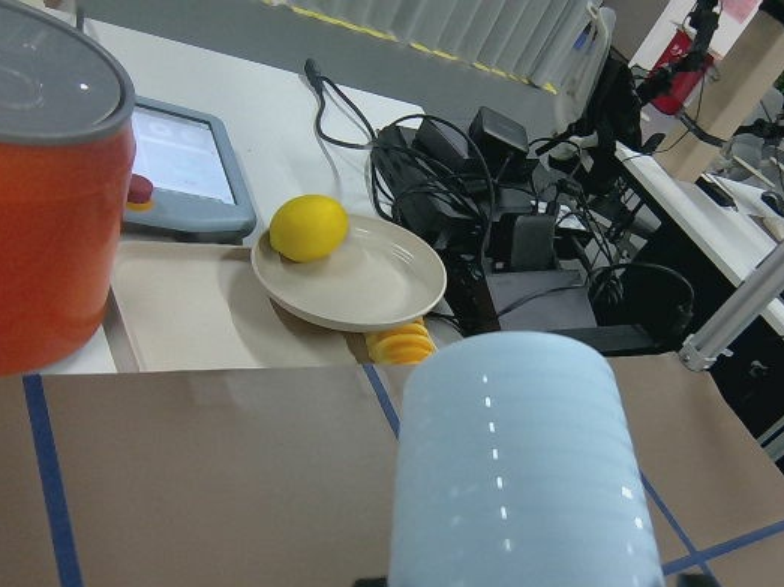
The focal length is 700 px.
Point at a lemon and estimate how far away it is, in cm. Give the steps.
Location: (311, 225)
Opposite edges: (270, 228), (347, 228)
Span in pixels = 347 - 270 = 77 px
Physical span: about 7.7 cm
Distance from the camera = focal length * physical span / span in pixels = 700 * 7.7 / 77 = 70.0 cm
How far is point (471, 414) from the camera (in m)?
0.156
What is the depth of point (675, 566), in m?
0.595
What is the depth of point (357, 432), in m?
0.527
